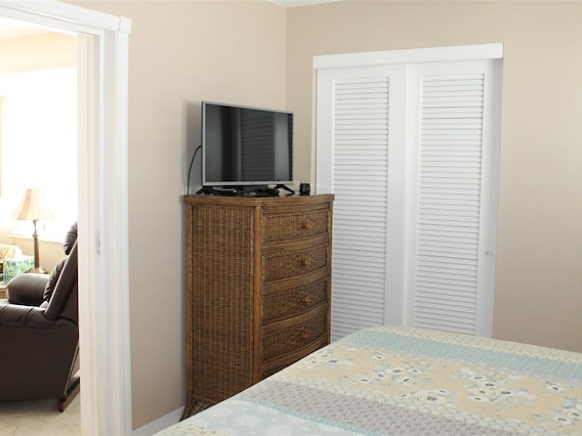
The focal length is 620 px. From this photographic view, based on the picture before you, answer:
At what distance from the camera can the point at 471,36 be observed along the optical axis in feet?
11.6

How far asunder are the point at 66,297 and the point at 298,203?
1.34m

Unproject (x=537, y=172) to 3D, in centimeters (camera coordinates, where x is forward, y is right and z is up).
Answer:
(340, 136, 25)

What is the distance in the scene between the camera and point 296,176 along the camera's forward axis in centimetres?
415

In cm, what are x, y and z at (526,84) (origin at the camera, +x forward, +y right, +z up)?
(341, 130, 74)

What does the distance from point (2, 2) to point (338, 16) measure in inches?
85.9

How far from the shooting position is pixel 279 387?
1.80 meters

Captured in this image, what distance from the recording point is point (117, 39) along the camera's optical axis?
2833mm

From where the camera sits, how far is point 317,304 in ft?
11.6

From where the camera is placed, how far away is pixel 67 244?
12.3ft

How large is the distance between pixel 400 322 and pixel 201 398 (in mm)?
1342

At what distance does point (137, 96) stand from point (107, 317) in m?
1.07

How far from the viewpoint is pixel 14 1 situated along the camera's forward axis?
237 cm

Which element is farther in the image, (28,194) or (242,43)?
(28,194)

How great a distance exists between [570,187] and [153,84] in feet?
7.41

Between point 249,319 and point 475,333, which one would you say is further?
point 475,333

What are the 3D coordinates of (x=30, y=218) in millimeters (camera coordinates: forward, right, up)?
(5102, -2131, -4)

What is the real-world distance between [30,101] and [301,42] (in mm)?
2790

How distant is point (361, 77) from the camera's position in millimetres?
3928

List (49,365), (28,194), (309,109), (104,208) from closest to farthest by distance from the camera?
(104,208) → (49,365) → (309,109) → (28,194)

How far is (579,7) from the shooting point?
128 inches

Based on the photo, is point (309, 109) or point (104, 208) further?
point (309, 109)

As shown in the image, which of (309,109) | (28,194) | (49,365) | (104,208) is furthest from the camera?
(28,194)
